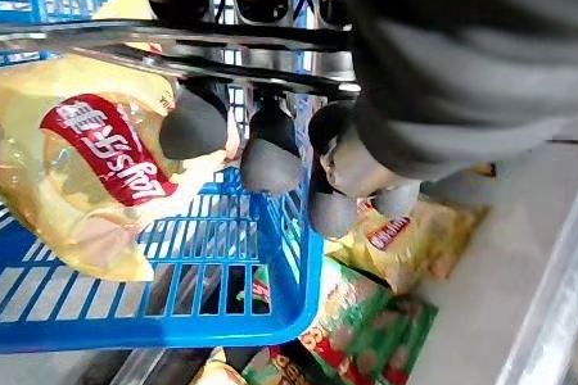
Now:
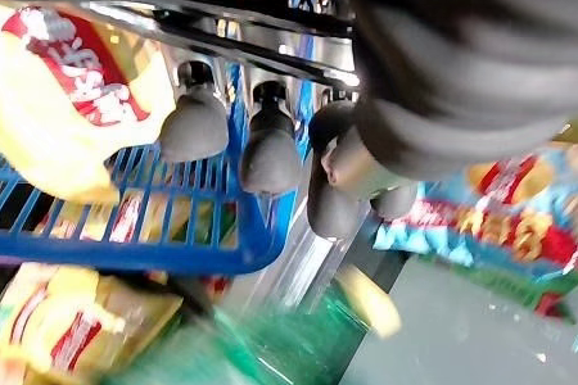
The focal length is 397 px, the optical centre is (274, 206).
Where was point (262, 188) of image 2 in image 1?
moved
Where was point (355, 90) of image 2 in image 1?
moved
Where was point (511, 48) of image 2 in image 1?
on the gripper
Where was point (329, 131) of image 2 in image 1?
on the gripper
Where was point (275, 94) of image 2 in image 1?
on the gripper
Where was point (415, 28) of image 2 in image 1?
on the gripper
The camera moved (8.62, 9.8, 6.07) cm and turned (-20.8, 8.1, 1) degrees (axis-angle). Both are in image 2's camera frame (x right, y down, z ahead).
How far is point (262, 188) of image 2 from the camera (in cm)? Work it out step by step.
Match in image 1: it moved, so can't triangulate
Depth ≈ 11.9 cm
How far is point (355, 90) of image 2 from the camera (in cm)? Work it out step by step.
Match in image 1: it moved, so can't triangulate
Depth ≈ 11.6 cm
